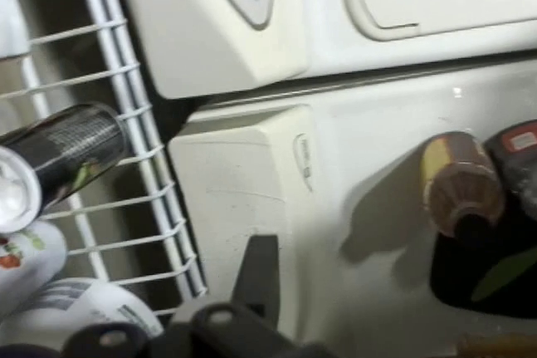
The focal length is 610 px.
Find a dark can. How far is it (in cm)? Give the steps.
Location: (21, 172)
Edge pixels: (23, 127), (54, 203)
Size in the image = √((54 − 23)² + (203 − 127)²) = 82 px
Actual size ≈ 3.9 cm
Depth = focal length × actual size / size in the image = 610 × 3.9 / 82 = 29.0 cm
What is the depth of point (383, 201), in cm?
67.0
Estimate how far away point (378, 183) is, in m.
0.663
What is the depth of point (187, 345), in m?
0.113
